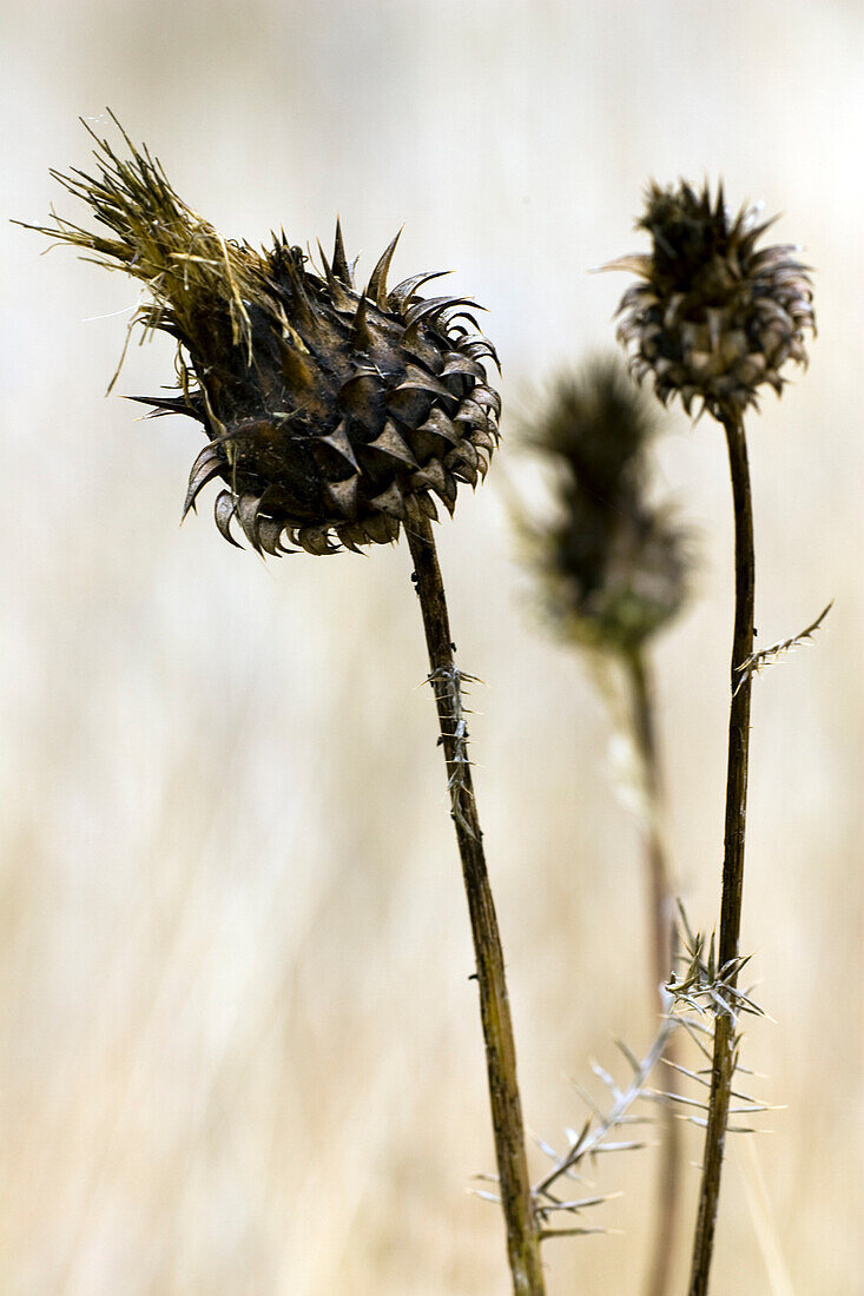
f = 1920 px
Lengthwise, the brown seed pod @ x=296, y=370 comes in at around 6 cm.
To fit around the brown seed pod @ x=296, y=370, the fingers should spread 4 cm.
